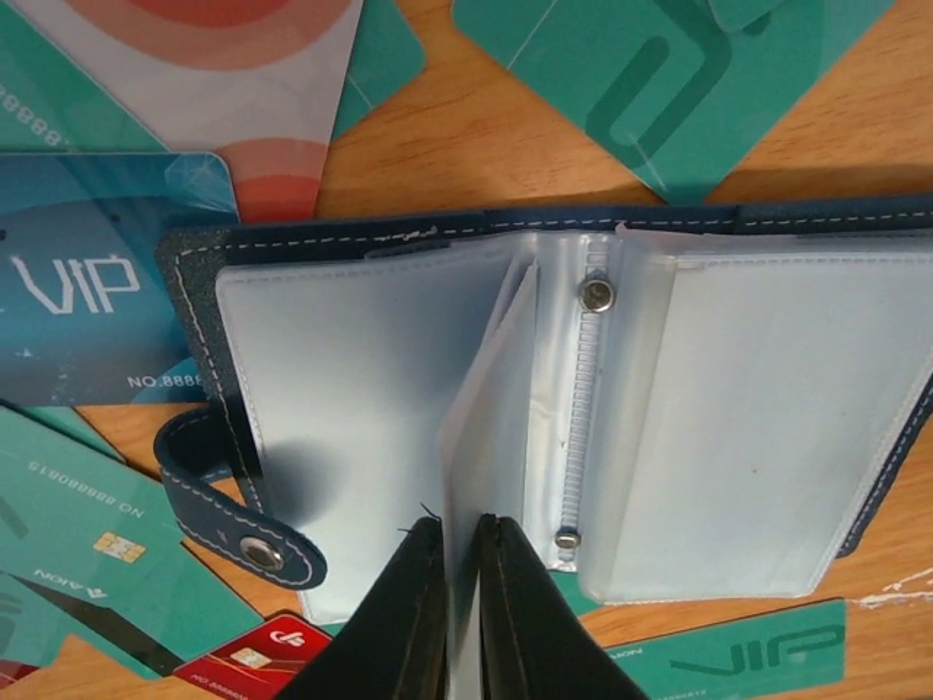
Q1. Looking at a transparency of this image from the side where it reads correctly, is the card holder at column 668, row 467 to the left or right?
A. right
B. left
A1. A

Q2. Were the two exactly the same model, which would appear bigger in this gripper's view, the red card at column 254, row 664 or the blue VIP card at column 92, row 334?
A. the red card
B. the blue VIP card
A2. B

Q3. Panning which way, left or right, would carry the red card at column 254, row 664 out of view before it ever reaches the centre?
A. right
B. left
A3. A

Q4. Is the gripper's left side, from the camera's view, the side facing the blue VIP card at column 92, row 334?
A. no
B. yes
A4. B

Q5. To move the red card at column 254, row 664 toward the frame edge it is already nearest, should the wrist yaw left or right?
A. left
B. right
A5. B

Q6. From the camera's perspective, should a hand pushing the blue VIP card at column 92, row 334 sideways away from the gripper start on its right or left side?
A. right
B. left
A6. A

